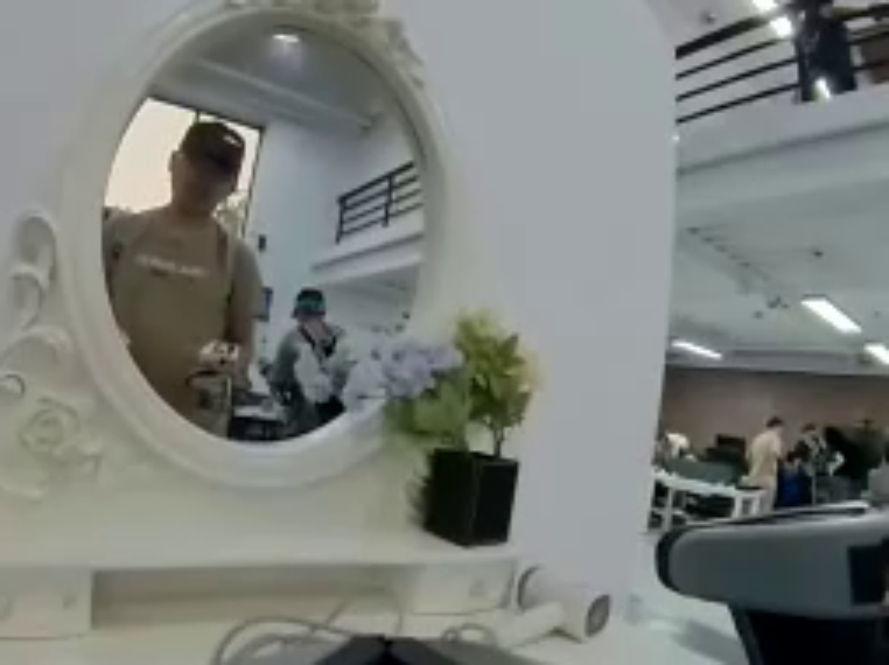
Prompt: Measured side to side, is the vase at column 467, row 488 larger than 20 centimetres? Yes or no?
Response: no

